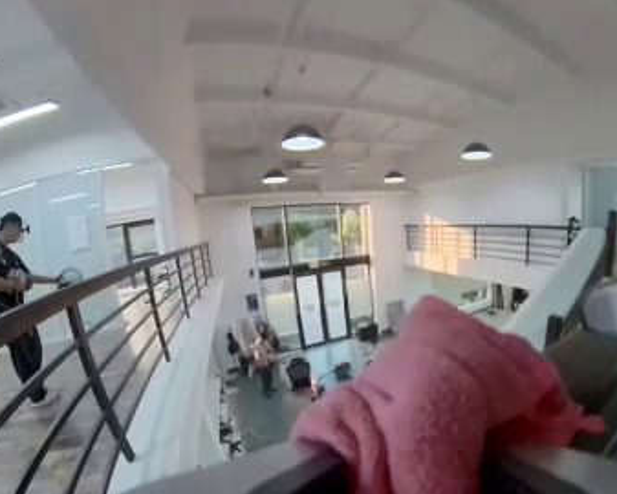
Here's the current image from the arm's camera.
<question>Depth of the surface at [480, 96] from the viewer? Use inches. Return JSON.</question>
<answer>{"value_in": 160.7}</answer>
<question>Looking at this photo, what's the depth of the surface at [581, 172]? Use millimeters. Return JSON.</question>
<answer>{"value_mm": 3870}</answer>
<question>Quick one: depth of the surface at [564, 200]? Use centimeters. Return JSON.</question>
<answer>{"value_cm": 365.6}</answer>
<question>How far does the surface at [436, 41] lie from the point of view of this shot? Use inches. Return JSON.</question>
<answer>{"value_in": 125.5}</answer>
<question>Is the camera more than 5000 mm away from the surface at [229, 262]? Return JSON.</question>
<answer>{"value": true}</answer>
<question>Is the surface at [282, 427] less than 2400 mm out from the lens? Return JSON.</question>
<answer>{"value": false}</answer>
